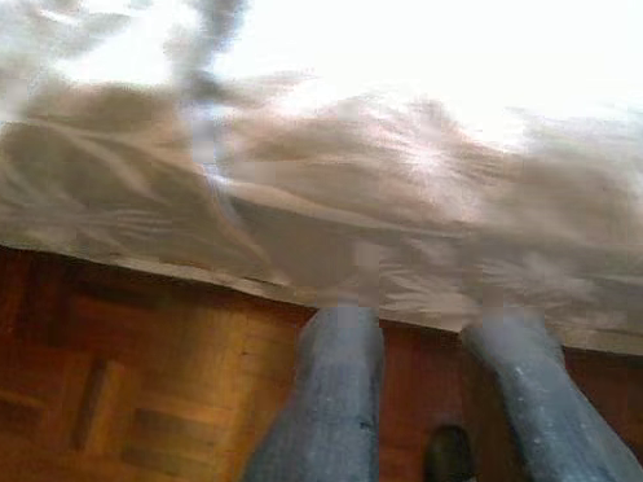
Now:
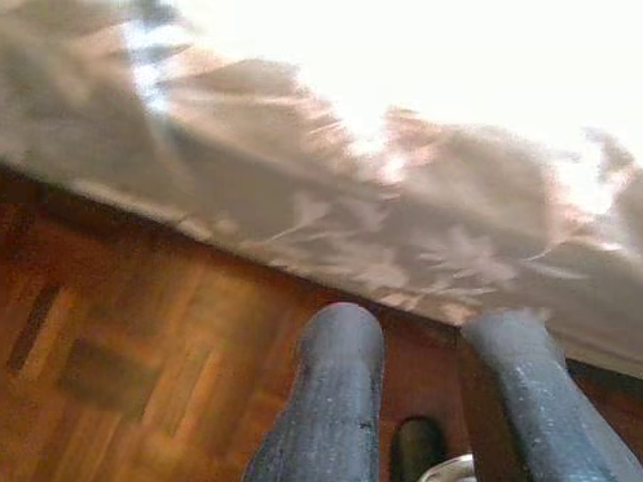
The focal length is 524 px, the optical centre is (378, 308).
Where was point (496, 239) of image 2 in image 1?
[575, 258]
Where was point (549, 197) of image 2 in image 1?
[632, 212]
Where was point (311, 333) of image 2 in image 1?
on the gripper
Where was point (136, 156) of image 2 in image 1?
[195, 230]
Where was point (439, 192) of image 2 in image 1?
[513, 222]
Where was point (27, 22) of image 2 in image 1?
[84, 122]
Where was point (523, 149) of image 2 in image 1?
[597, 167]
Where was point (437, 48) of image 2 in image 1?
[493, 80]
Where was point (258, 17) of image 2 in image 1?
[307, 79]
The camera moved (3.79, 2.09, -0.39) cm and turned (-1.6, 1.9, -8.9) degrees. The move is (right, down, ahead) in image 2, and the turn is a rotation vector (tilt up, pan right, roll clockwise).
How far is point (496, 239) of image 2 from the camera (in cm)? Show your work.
Same point in image 1: (575, 258)
Lens distortion: small
With the camera's turn undone = (575, 258) rotated by (1.6, -1.9, 8.9) degrees = (562, 273)
Parallax in x = 562 − 496 = 66 px
Pixels from centre = 562 − 378 = 184 px
Depth = (focal length × move right − pixels from centre × move ahead) / parallax = (524 × 3.79 − 184 × (-0.39)) / 66 = (1985.96 − (-71.76)) / 66 = 2057.72 / 66 = 31.2 cm
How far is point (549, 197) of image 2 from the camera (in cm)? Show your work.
Same point in image 1: (632, 212)
Lens distortion: small
With the camera's turn undone = (632, 212) rotated by (1.6, -1.9, 8.9) degrees = (625, 237)
Parallax in x = 625 − 549 = 76 px
Pixels from centre = 625 − 378 = 247 px
Depth = (focal length × move right − pixels from centre × move ahead) / parallax = (524 × 3.79 − 247 × (-0.39)) / 76 = (1985.96 − (-96.33)) / 76 = 2082.29 / 76 = 27.4 cm
